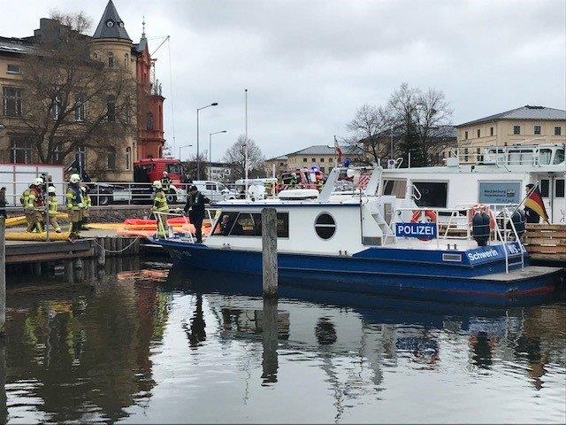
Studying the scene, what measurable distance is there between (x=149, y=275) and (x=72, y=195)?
3.61 metres

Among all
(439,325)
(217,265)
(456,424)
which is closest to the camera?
(456,424)

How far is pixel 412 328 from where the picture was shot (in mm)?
14312

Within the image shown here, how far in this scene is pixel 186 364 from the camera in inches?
461

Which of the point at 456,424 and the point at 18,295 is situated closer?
the point at 456,424

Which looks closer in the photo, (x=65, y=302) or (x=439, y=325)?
(x=439, y=325)

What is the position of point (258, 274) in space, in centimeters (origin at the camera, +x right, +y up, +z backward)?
(-73, -184, -2038)

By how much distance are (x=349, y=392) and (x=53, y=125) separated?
4004 centimetres

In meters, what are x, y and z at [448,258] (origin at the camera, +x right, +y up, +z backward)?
(4.12, -1.15, -16.88)

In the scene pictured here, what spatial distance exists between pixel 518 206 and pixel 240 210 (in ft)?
26.2

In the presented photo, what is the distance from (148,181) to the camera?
1822 inches

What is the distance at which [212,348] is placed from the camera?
42.4 feet

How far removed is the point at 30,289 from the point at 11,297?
1.30 meters

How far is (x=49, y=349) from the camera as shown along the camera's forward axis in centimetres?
1280

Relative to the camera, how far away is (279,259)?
19672 mm

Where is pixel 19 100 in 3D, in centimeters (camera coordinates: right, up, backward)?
(-1780, 754, -4581)

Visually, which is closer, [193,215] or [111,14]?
[193,215]

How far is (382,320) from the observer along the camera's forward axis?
15.2 m

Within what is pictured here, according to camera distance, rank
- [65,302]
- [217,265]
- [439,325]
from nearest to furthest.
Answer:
[439,325], [65,302], [217,265]

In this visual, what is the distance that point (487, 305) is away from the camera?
53.7 ft

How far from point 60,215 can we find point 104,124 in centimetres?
1827

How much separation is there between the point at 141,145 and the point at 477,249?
2216 inches

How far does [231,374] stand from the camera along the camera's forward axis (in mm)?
11094
